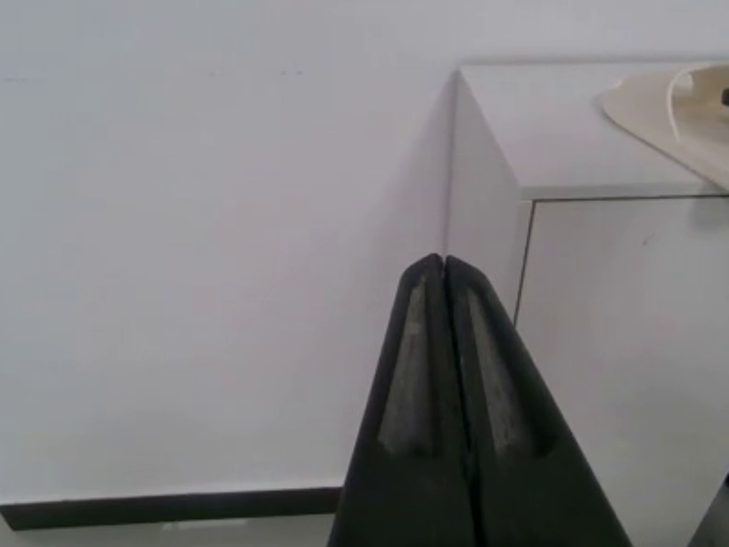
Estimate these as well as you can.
Q: Camera distance of the spot at (150, 407) in millimetres?
A: The distance from the camera to the spot at (150, 407) is 867 mm.
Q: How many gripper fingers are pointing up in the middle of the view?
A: Two
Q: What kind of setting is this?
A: Indoors, beside a plain pale wall
Q: Distance between the spot at (257, 95) and the cabinet @ (644, 330) please
(Unit: millimetres)
A: The spot at (257, 95) and the cabinet @ (644, 330) sit about 431 mm from each other.
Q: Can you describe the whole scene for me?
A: A dark two-fingered gripper points up from the bottom of the view, with its fingers together. Behind it is a plain pale wall with a dark strip along its base. On the right is a white cabinet with a cream-coloured, curved object resting on top, partly out of view.
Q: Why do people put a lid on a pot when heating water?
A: A lid keeps the heat in, so the water boils sooner.
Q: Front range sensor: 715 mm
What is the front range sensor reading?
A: 715 mm
